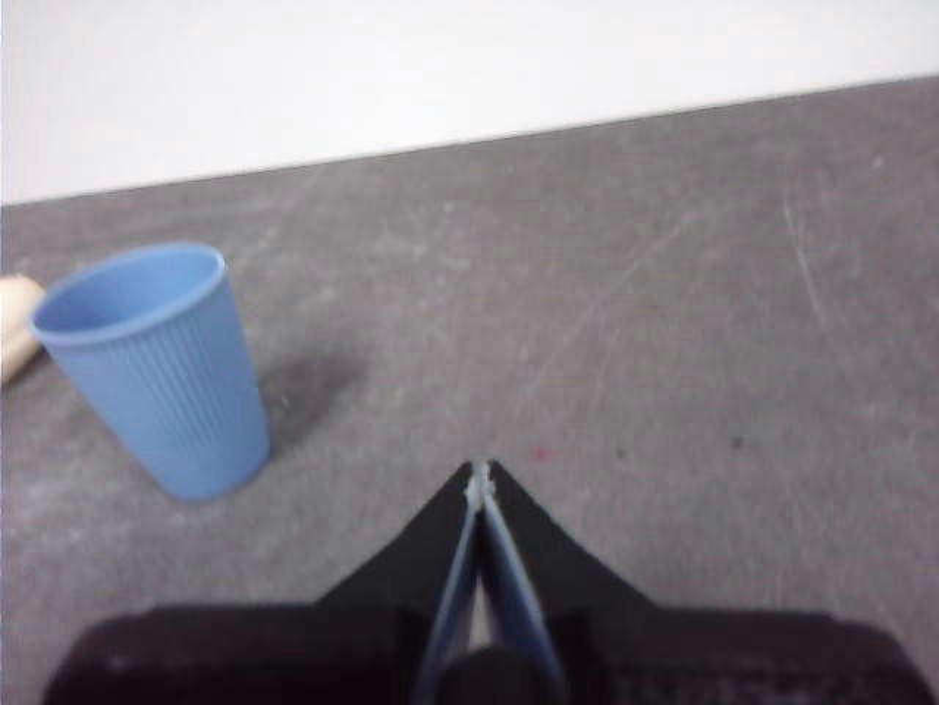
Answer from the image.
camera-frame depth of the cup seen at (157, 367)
25.7 cm
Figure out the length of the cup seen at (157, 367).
11.8 cm
